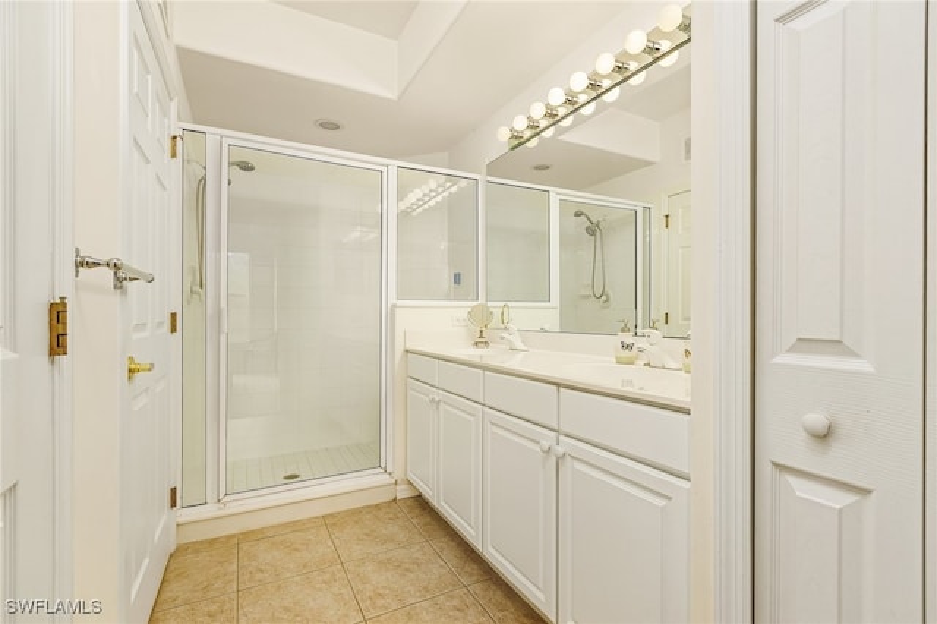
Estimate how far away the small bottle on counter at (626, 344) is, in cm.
172.2
